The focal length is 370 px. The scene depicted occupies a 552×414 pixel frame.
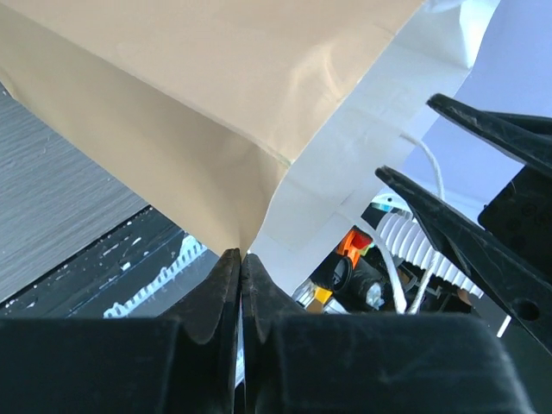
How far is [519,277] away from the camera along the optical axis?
0.157 m

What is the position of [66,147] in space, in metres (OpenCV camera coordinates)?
(-0.191, -0.055, 0.324)

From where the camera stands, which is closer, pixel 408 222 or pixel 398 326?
pixel 398 326

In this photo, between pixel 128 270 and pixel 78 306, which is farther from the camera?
pixel 128 270

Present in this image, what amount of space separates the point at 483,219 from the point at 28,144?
336 mm

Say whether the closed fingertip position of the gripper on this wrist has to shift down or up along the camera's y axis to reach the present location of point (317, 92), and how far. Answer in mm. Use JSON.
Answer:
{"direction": "up", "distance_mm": 52}

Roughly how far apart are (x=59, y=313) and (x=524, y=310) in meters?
0.413

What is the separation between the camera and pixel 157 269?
481 mm

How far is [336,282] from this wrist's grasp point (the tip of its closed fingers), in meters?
0.779

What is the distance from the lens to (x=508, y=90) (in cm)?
65.4

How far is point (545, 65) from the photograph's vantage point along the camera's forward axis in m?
0.604

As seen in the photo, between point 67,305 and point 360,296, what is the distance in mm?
3145

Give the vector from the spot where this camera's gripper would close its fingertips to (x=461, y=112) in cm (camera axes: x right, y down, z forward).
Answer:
(9.1, -5.8, 1.1)

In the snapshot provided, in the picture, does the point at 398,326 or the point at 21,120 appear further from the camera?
the point at 21,120

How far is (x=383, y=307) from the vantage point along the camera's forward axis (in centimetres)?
359.1

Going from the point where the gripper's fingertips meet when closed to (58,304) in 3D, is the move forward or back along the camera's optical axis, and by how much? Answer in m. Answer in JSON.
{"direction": "forward", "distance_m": 0.231}

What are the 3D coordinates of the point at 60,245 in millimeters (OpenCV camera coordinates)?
(-217, 39, 357)

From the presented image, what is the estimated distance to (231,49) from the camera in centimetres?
11.1

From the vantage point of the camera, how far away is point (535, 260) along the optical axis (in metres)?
0.181

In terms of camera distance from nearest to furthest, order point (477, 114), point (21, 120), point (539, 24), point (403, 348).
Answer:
point (403, 348)
point (477, 114)
point (21, 120)
point (539, 24)

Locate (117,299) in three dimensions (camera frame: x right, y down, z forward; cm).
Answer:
(-19.6, 11.5, 44.4)

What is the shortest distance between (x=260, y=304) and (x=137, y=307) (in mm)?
448

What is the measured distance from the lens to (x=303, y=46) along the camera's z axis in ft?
0.374

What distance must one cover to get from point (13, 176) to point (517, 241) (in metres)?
0.358

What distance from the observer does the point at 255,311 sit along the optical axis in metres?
0.081

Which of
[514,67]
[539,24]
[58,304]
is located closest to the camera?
[58,304]

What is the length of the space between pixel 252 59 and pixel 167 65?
0.082 ft
